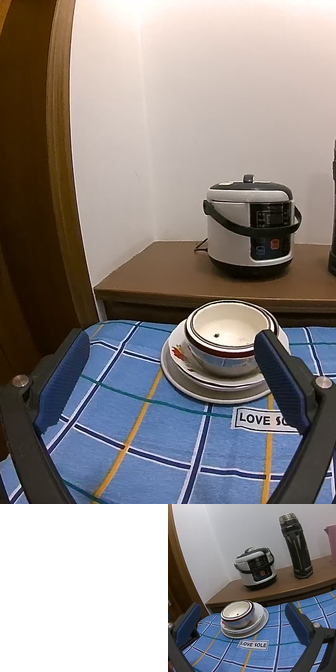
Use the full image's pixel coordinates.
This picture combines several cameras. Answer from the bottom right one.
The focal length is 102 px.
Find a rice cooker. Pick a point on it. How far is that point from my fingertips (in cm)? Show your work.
Where the fingertips would meet: pixel (242, 602), depth ≈ 12.9 cm
Rice cooker: pixel (256, 570), depth ≈ 50.3 cm
Forward = object depth − fingertip depth = 50.3 − 12.9 = 37.4 cm
Right of the fingertips ≈ 6.8 cm
Down from the fingertips ≈ -5.7 cm
Total distance = √(forward² + right² + down²) = √(37.4² + 6.8² + (-5.7)²) = 38.4 cm
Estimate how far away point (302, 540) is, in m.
0.412
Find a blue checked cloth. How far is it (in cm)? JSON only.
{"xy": [319, 618], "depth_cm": 23.3}
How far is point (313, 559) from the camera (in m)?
0.653
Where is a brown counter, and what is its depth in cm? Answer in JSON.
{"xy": [328, 575], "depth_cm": 35.9}
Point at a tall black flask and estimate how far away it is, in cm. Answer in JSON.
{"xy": [296, 547], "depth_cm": 40.5}
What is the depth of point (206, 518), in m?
0.807
